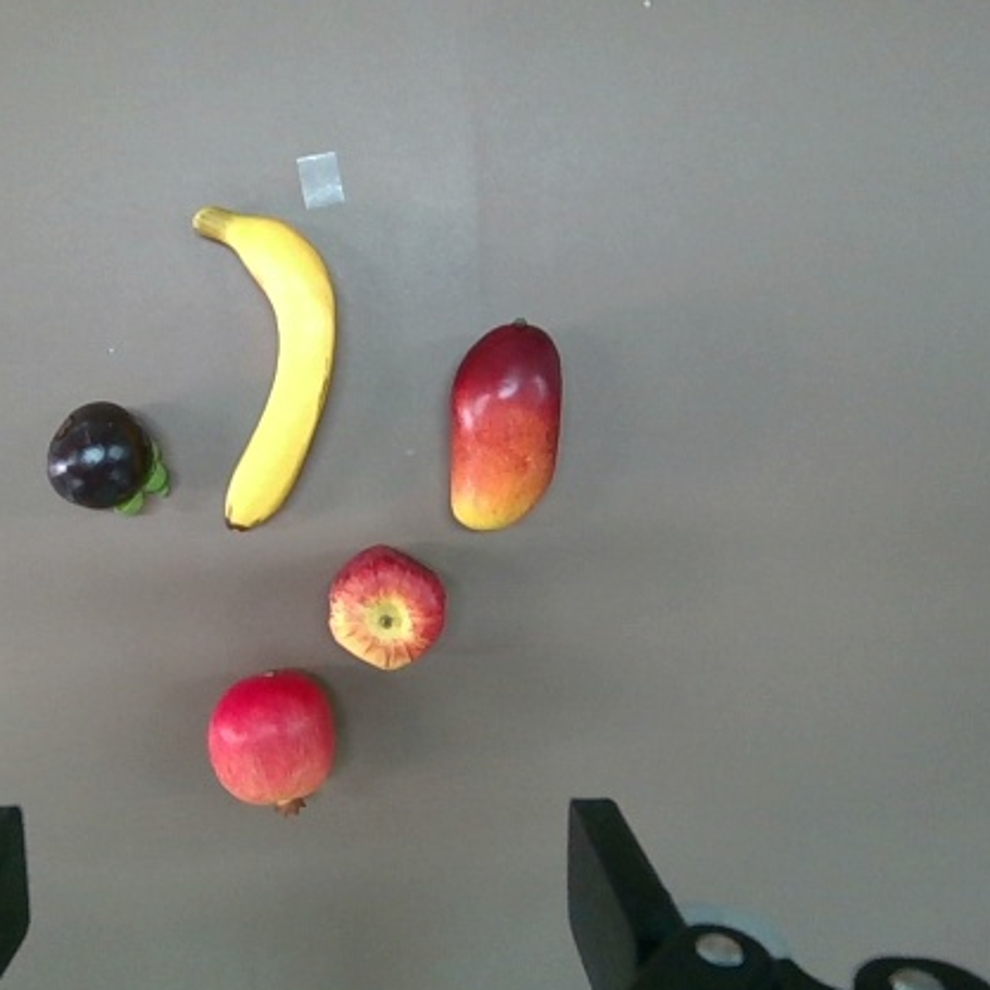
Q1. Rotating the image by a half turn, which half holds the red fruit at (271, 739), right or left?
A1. right

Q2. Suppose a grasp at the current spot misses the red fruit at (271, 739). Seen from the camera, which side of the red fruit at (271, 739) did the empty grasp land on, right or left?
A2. right

